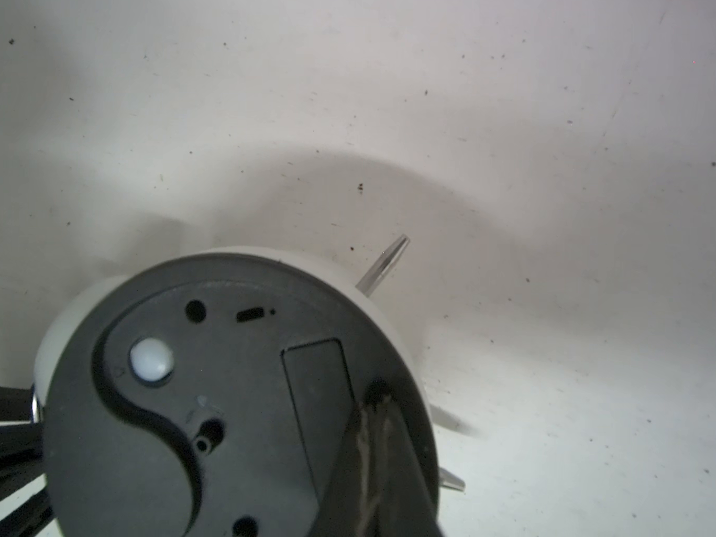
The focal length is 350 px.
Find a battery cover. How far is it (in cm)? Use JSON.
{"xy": [314, 375], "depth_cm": 8.5}
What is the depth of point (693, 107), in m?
0.116
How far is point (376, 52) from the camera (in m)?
0.122
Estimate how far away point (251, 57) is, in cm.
12.6
